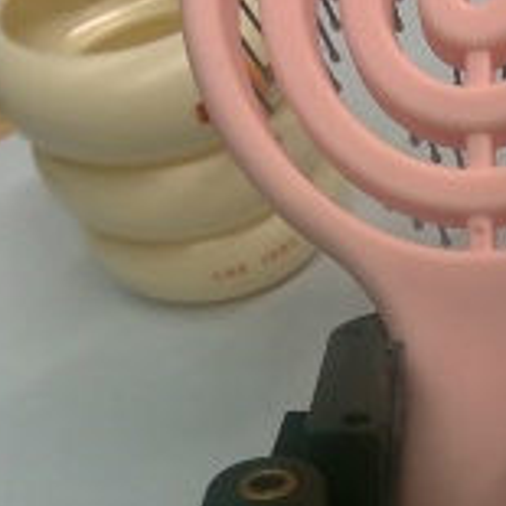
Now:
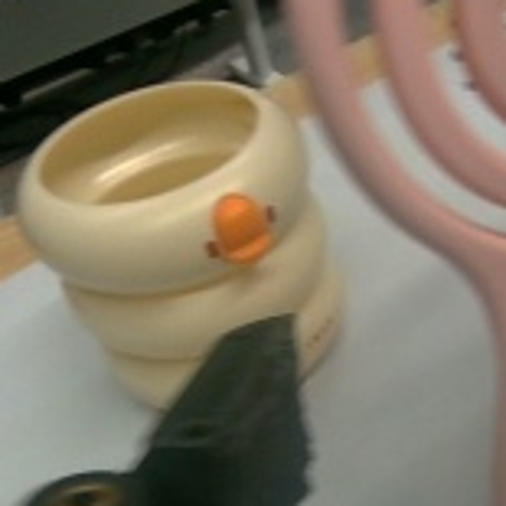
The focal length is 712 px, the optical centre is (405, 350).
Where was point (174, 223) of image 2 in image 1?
[160, 79]
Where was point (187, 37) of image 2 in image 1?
out of view
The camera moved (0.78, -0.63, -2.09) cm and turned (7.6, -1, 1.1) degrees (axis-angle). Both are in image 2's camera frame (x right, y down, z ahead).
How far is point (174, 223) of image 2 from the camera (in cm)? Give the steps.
Same point in image 1: (160, 79)
Lens distortion: small
Without the rotation = (160, 79) rotated by (-7.6, 1, -1.1) degrees = (179, 188)
Disparity in y = 188 − 223 = -35 px
Pixels from centre = 188 − 350 = -162 px
Depth = (focal length × move down − pixels from centre × move ahead) ÷ disparity = (712 × (-0.63) − (-162) × (-2.09)) ÷ (-35) = (-448.56 − 338.58) ÷ (-35) = -787.14 ÷ (-35) = 22.5 cm
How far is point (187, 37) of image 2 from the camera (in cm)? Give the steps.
Same point in image 1: out of view, so can't triangulate
Estimated depth ≈ 203.4 cm
